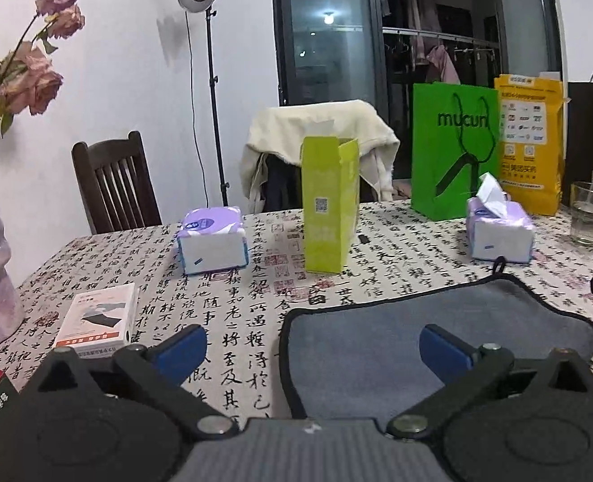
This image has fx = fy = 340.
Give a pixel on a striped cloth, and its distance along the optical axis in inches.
I can't spot any striped cloth.
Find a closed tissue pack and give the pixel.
(x=213, y=242)
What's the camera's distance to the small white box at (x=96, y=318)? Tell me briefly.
It's 13.5 in away.
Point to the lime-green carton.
(x=329, y=206)
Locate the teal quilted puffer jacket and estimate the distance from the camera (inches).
No teal quilted puffer jacket in view, so I can't say.
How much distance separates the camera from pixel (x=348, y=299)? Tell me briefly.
15.5 in, roughly.
